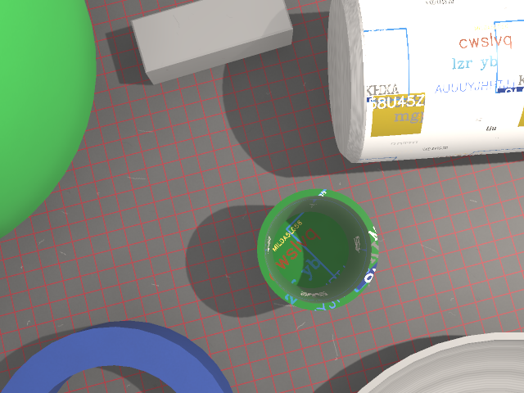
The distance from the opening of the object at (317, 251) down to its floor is 3.6cm.
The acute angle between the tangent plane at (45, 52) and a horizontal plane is 87°.
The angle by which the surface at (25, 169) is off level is 85°.
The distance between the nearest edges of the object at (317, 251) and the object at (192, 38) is 7.5cm.
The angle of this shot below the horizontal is 84°.
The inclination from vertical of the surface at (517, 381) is 62°.
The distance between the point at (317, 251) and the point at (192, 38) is 11.1cm.
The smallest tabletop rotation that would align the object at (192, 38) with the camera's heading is 76°.
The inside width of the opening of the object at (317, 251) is 4.2cm.
